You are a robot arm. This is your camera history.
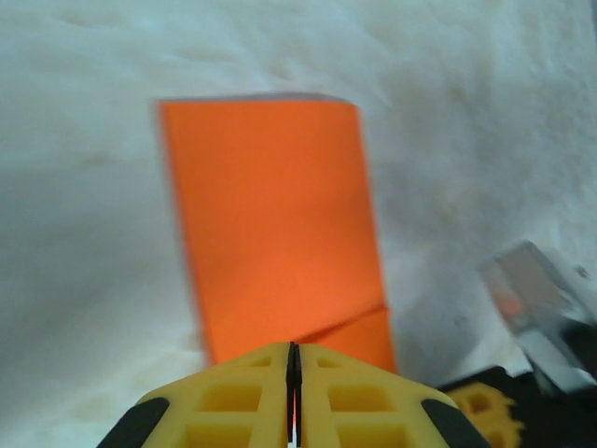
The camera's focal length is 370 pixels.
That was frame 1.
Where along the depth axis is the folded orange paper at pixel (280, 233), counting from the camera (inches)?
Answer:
About 6.1 inches
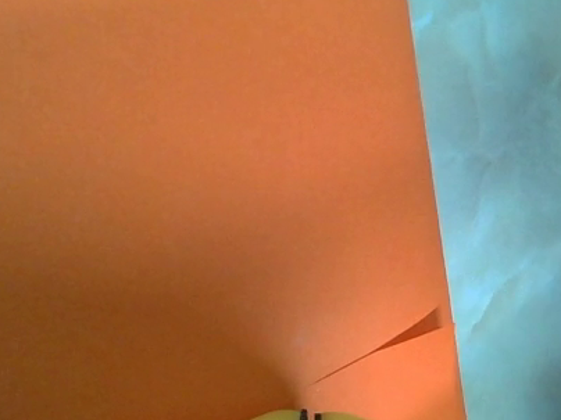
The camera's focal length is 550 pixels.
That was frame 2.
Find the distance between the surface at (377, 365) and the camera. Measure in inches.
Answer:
About 4.2 inches
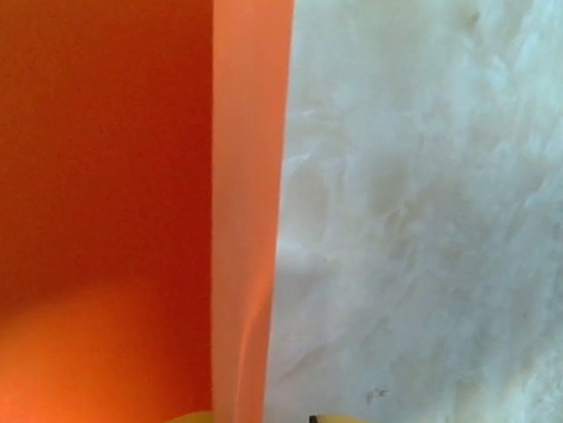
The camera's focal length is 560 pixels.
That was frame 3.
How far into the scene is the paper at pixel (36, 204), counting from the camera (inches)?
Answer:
About 4.3 inches
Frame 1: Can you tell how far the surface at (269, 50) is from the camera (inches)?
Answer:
About 6.2 inches
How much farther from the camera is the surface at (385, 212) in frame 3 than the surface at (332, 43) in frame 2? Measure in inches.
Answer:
4.2 inches
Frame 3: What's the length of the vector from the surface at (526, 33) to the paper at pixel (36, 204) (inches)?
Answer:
About 9.6 inches
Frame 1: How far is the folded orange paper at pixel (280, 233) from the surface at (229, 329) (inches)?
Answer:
About 1.7 inches
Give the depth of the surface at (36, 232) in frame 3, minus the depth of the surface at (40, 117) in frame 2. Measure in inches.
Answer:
1.5 inches
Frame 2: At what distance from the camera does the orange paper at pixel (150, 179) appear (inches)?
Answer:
About 3.1 inches
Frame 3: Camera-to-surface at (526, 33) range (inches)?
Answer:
About 10.6 inches
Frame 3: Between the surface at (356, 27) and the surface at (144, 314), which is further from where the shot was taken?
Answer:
The surface at (356, 27)
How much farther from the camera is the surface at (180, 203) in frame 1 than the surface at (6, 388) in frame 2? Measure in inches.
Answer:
2.4 inches
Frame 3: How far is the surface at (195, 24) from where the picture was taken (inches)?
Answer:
About 5.1 inches
